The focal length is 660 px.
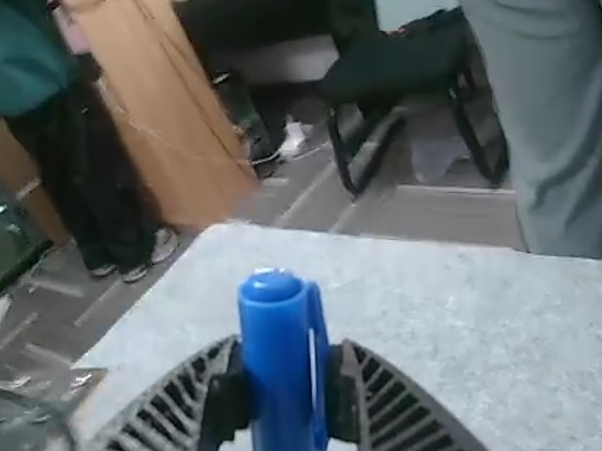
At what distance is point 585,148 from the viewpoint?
774mm

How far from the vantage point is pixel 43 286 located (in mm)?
2145

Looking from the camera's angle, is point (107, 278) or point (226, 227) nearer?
point (226, 227)

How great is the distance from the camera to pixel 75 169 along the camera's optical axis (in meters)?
1.838

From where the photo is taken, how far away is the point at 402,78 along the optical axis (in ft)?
4.966

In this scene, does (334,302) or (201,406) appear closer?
(201,406)

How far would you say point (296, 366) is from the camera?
12.5 cm

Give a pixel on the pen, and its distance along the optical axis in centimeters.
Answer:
(286, 387), 12.6 centimeters

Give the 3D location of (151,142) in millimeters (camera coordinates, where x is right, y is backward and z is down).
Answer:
(-417, -1876, -231)

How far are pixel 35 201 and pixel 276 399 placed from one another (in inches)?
89.64

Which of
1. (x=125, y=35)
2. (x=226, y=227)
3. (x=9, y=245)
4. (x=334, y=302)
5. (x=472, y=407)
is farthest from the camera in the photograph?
(x=9, y=245)

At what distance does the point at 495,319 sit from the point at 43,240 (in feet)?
7.024

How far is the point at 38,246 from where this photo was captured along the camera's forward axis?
7.703 feet

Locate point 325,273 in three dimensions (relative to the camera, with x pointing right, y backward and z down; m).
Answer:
(0.023, -0.603, 0.044)

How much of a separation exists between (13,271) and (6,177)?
32.4cm

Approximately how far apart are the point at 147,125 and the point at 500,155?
948 millimetres

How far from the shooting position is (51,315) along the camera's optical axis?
197.4 centimetres

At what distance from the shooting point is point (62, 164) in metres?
1.849
